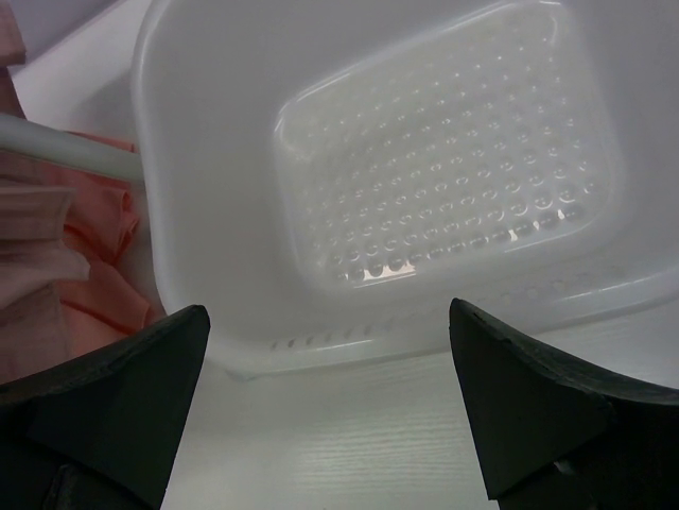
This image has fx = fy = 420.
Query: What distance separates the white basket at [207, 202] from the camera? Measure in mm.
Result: 330 mm
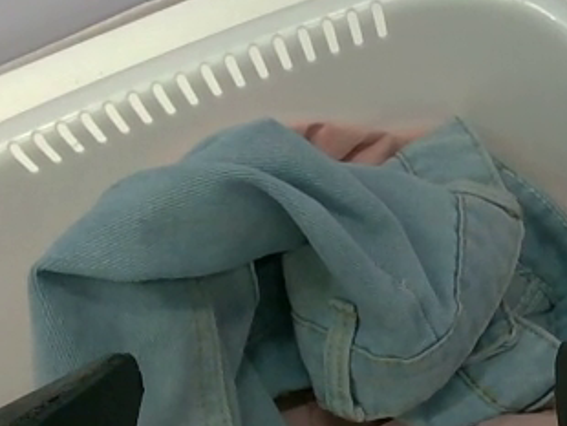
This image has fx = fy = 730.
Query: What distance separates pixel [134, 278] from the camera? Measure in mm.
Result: 220 mm
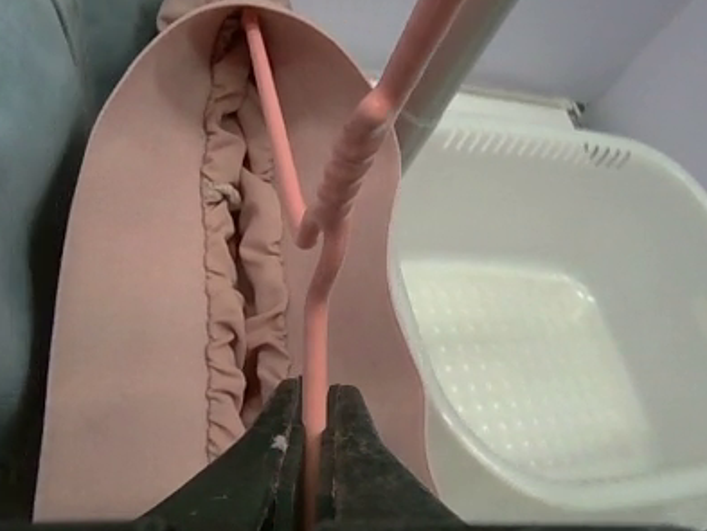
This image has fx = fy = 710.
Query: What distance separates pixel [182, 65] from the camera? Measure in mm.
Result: 216 mm
